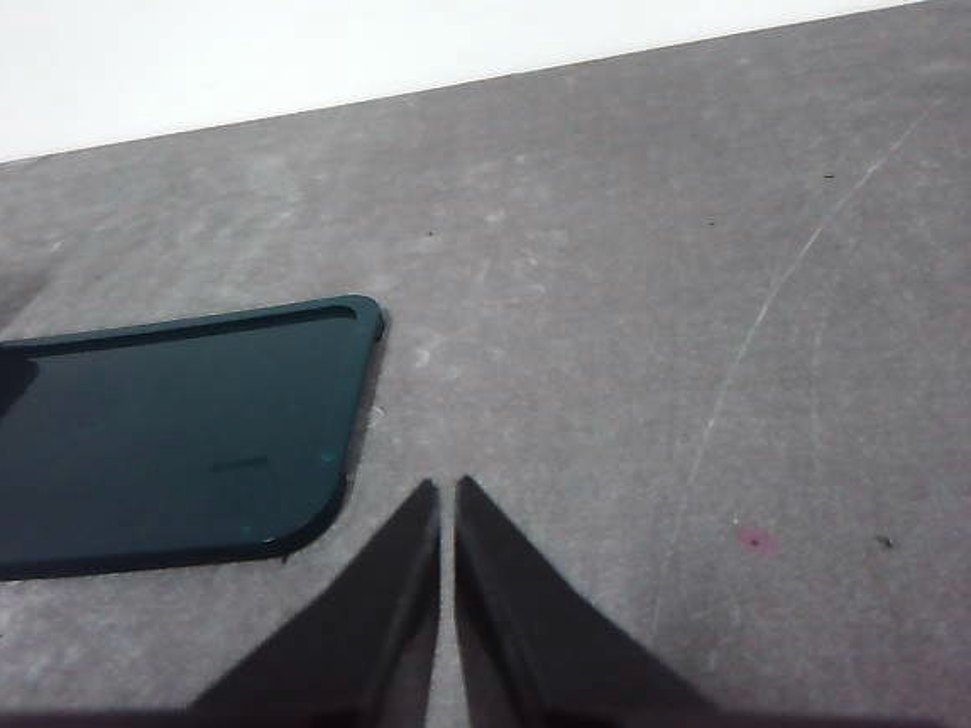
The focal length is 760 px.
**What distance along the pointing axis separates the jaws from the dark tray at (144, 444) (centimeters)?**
19.3

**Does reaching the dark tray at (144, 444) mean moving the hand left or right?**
left

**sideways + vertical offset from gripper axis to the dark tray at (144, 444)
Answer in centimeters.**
left 13.3; down 10.2

